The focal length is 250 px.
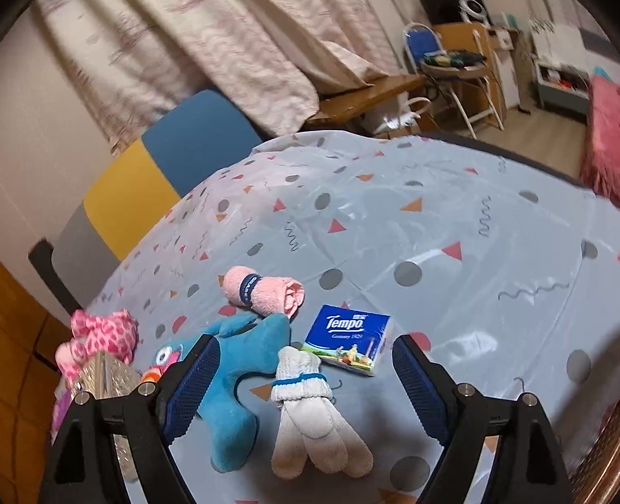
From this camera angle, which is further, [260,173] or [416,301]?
[260,173]

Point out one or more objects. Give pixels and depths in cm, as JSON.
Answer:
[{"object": "teal plush", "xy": [245, 366], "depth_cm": 22.7}, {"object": "pink rolled towel", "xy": [266, 294], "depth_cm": 27.8}, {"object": "blue-and-white tissue pack", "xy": [350, 339], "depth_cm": 20.5}, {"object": "worktop", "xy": [392, 226], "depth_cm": 31.1}]

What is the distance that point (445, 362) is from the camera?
172mm

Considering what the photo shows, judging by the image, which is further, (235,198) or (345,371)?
(235,198)

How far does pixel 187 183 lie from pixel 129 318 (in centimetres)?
57.8

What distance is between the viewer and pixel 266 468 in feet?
0.539

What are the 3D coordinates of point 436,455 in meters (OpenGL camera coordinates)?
(0.094, -0.146, -0.121)

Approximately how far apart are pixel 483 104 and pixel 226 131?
1.637 meters

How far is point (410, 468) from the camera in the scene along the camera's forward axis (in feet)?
0.400

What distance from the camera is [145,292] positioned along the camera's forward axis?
0.542 m

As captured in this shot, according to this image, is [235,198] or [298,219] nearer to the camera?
[298,219]

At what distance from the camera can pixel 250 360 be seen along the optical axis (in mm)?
225

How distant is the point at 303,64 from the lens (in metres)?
0.853

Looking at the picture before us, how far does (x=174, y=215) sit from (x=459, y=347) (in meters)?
0.813

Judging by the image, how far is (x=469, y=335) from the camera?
17.6cm

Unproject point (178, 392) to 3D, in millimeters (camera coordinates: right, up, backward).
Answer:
(-44, -46, -65)

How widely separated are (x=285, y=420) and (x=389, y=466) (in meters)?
0.093

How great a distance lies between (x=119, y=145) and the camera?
2.707 feet
